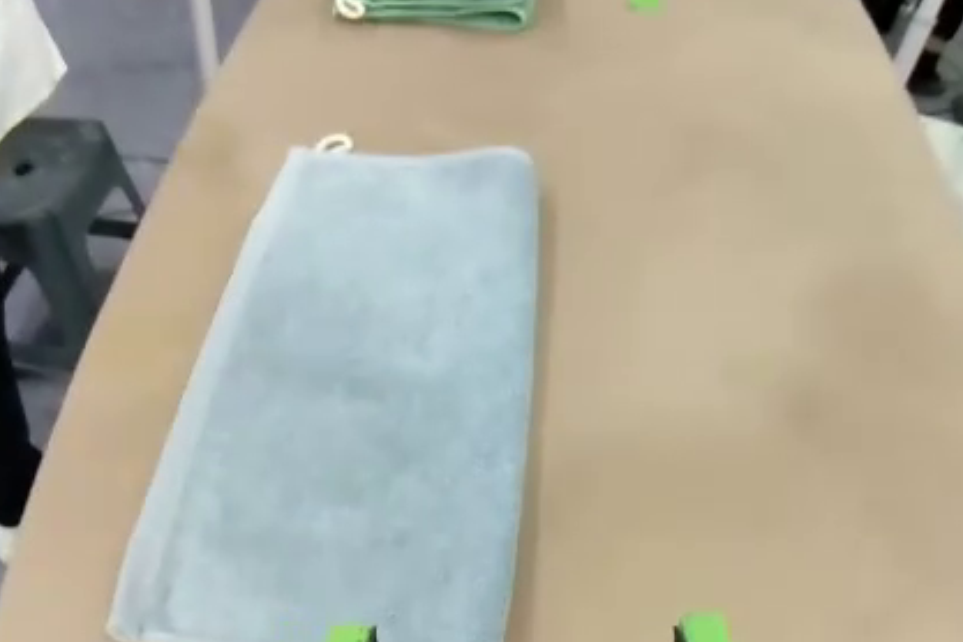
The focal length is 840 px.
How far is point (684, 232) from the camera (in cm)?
53.9
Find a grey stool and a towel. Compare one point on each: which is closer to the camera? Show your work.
Grey stool: at (54, 169), depth ≈ 116.1 cm
Towel: at (336, 481), depth ≈ 41.4 cm
Depths: 41.4 < 116.1
Answer: towel
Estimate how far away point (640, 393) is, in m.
0.465
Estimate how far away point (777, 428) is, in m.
0.462
